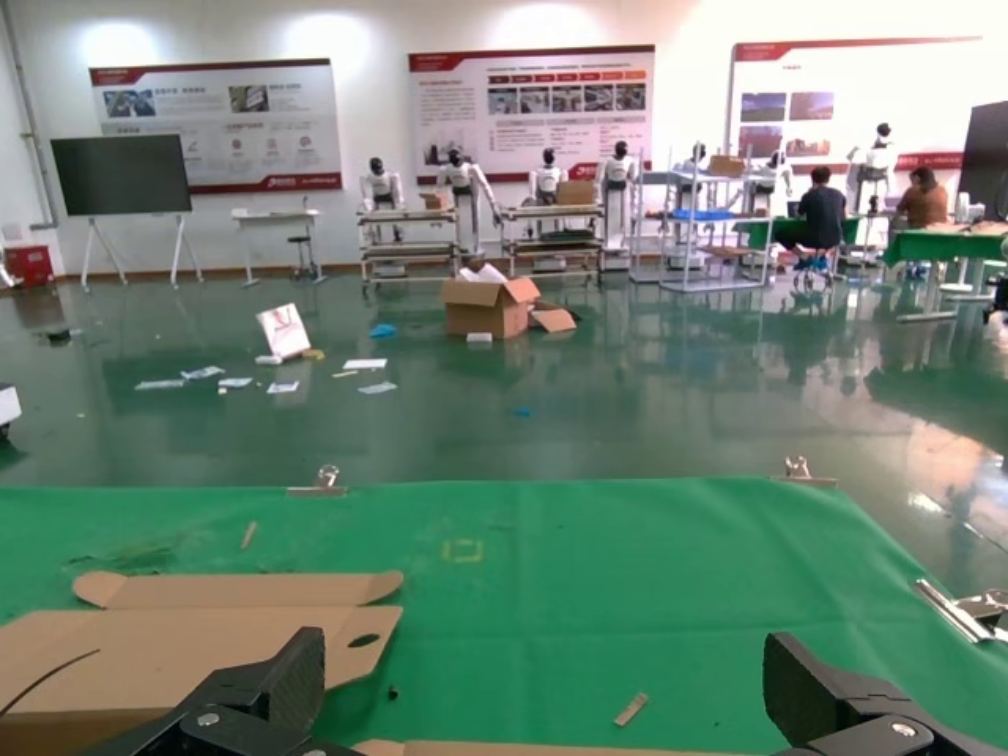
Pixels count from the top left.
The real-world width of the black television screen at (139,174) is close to 0.73 m.
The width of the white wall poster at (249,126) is 1.22 m.
